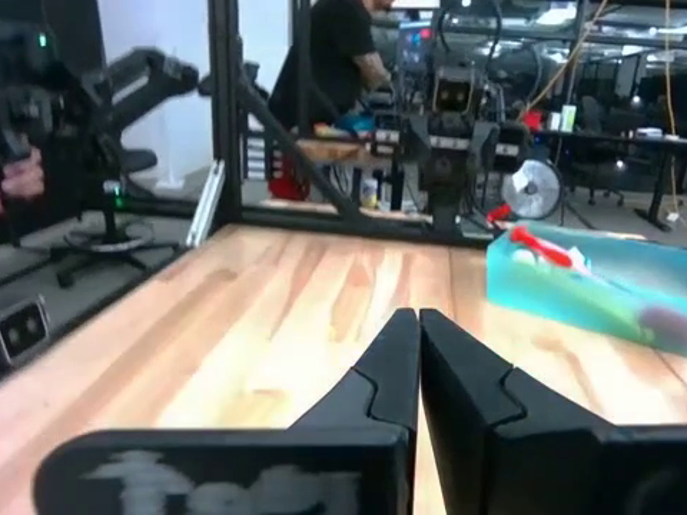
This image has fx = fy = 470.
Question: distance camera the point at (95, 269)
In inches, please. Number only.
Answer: 108.3

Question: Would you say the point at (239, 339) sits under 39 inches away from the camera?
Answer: yep

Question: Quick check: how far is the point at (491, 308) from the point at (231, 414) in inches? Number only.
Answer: 13.1

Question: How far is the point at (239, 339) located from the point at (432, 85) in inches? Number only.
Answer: 14.9

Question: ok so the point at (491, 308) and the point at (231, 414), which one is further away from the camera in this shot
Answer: point at (491, 308)

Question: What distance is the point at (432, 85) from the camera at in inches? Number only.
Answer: 22.5

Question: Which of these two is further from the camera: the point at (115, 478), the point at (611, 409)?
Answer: point at (611, 409)

